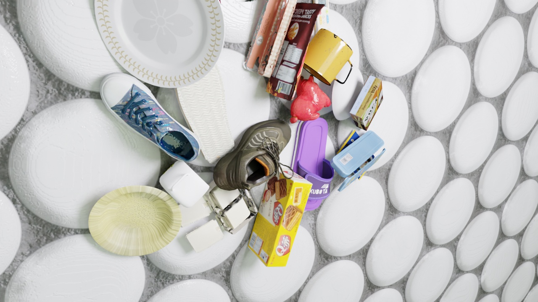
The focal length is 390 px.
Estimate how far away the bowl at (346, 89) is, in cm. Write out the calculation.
Edge pixels: (356, 66), (334, 117)
True size across the view ≈ 14.0 cm
Size in the image = √((356 - 334)² + (117 - 66)²) = 56 px
Distance = focal length × true size / size in the image = 390 × 14.0 / 56 = 97.5 cm
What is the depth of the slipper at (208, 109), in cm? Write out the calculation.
Edge pixels: (197, 81), (220, 157)
True size across the view ≈ 17.2 cm
Size in the image = √((220 - 197)² + (157 - 81)²) = 79 px
Distance = focal length × true size / size in the image = 390 × 17.2 / 79 = 84.9 cm
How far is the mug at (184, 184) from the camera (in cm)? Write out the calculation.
Edge pixels: (167, 169), (199, 200)
True size across the view ≈ 9.4 cm
Size in the image = √((199 - 167)² + (200 - 169)²) = 45 px
Distance = focal length × true size / size in the image = 390 × 9.4 / 45 = 81.5 cm
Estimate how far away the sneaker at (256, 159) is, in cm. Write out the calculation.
Edge pixels: (285, 122), (223, 189)
True size across the view ≈ 20.6 cm
Size in the image = √((285 - 223)² + (189 - 122)²) = 91 px
Distance = focal length × true size / size in the image = 390 × 20.6 / 91 = 88.3 cm
